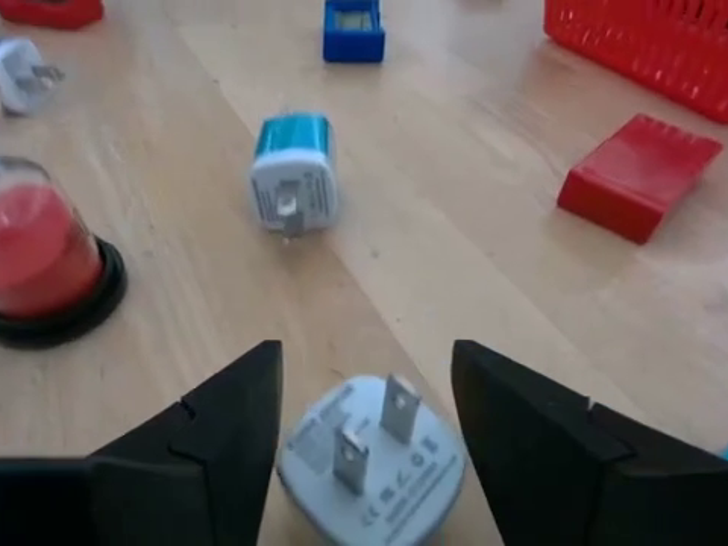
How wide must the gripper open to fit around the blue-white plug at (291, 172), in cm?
Approximately 2.9 cm

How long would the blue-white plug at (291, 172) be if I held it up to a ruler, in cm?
Approximately 4.5 cm

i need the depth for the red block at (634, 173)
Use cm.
Approximately 17.8 cm

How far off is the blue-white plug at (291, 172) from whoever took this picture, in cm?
Approximately 16.3 cm

